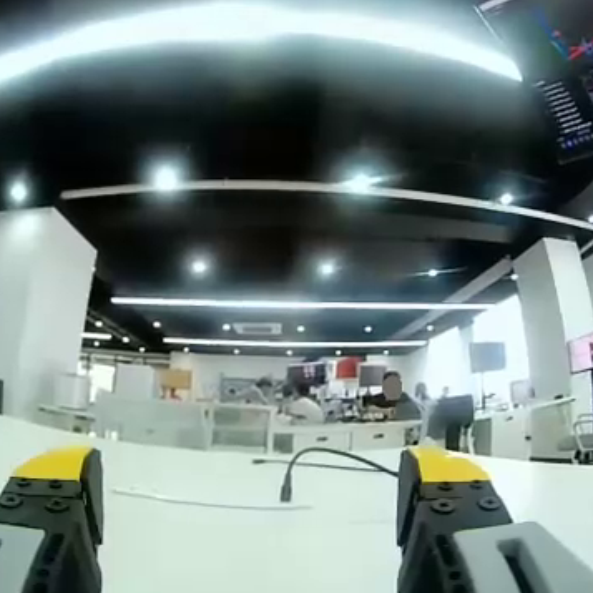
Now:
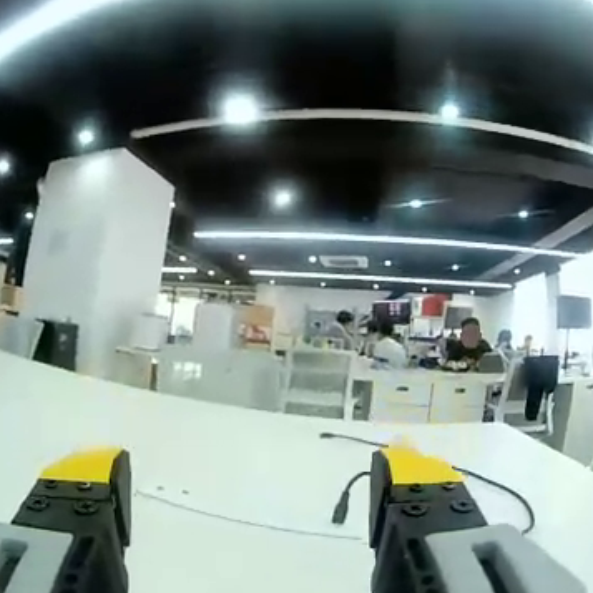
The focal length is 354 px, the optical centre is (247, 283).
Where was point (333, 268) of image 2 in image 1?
[247, 335]
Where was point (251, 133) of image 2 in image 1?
[173, 201]
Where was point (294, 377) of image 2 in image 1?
[216, 435]
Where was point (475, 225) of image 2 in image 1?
[386, 287]
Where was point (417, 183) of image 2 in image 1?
[331, 249]
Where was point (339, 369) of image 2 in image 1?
[259, 426]
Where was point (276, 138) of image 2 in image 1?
[196, 207]
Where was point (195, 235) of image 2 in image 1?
[113, 301]
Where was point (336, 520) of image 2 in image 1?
[284, 499]
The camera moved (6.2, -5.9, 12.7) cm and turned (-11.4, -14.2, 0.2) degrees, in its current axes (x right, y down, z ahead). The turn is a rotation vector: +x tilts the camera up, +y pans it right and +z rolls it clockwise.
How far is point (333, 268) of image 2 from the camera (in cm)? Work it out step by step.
Match in image 1: (247, 335)
Lens distortion: small
With the camera's turn undone = (247, 335) rotated by (11.4, 14.2, -0.2) degrees = (337, 264)
Shift in x = 337 - 333 = 4 px, too small to triangulate
Depth ≈ 513.1 cm
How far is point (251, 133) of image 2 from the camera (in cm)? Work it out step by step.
Match in image 1: (173, 201)
Lens distortion: too large to triangulate
Depth ≈ 320.0 cm
